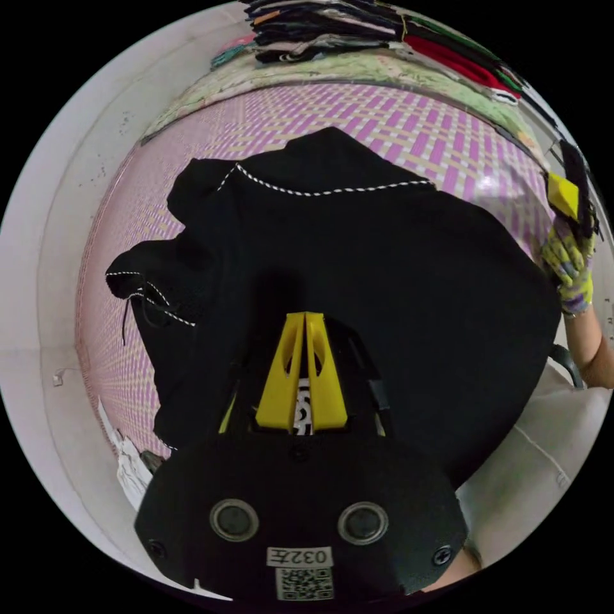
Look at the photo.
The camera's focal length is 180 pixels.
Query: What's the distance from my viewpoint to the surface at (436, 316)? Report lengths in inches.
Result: ~5.4 inches.
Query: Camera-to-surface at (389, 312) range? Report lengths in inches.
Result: ~5.9 inches.
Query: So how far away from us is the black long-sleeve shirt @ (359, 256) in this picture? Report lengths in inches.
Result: ~6.3 inches.
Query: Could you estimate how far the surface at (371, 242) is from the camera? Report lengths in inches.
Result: ~6.2 inches.
